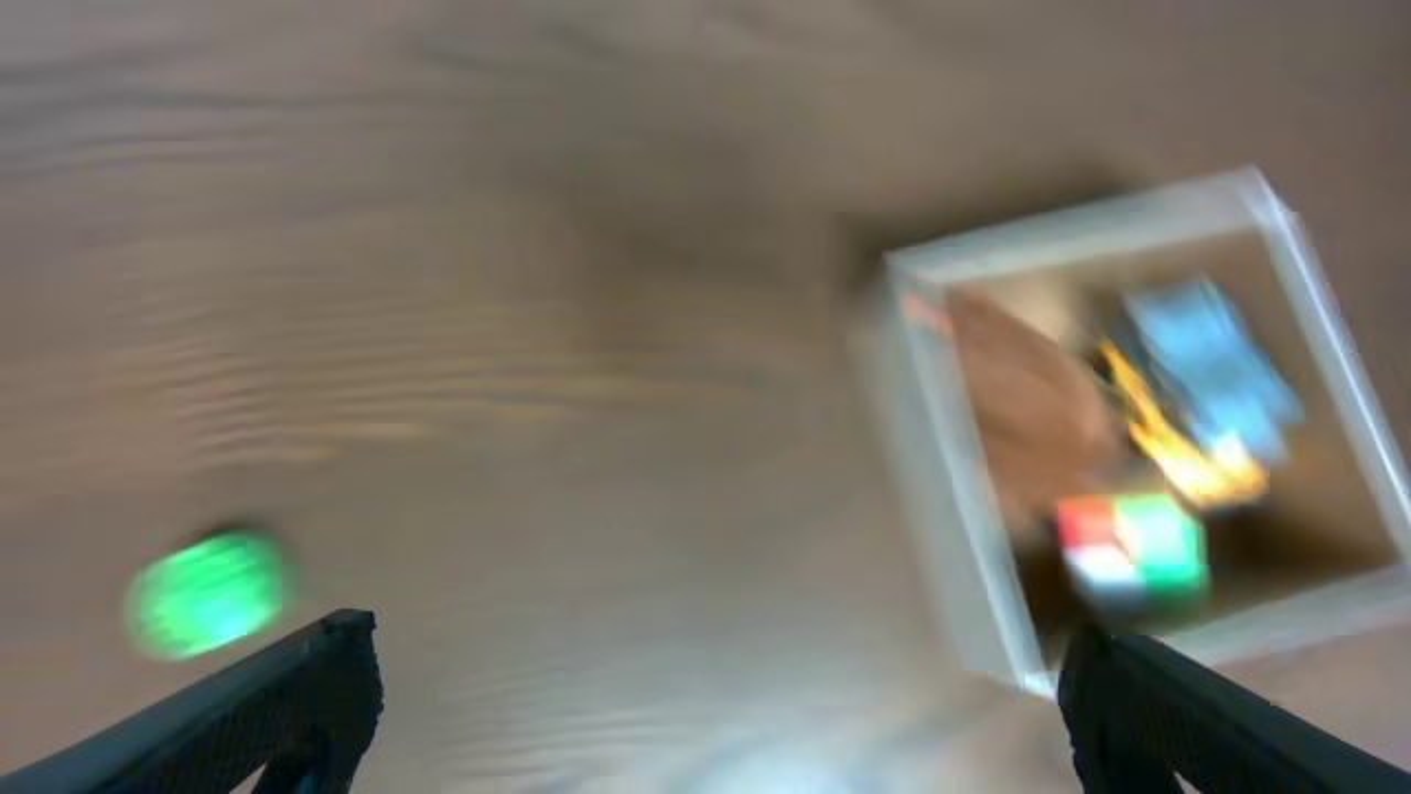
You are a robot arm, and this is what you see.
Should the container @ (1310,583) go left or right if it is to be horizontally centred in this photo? left
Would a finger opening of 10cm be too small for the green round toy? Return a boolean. false
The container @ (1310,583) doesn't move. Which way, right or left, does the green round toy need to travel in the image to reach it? right
